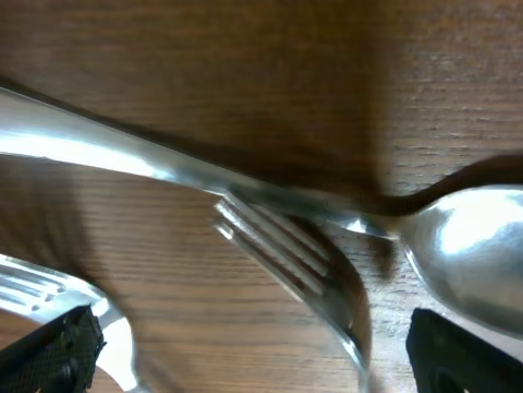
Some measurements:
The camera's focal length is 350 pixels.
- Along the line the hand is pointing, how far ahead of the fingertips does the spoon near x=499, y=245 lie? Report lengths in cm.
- 1.0 centimetres.
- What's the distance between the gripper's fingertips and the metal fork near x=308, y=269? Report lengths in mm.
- 23 millimetres.
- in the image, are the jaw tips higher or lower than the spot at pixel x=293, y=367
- Higher.
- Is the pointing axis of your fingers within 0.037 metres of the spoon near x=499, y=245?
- No.
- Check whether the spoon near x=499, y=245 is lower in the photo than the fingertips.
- No.
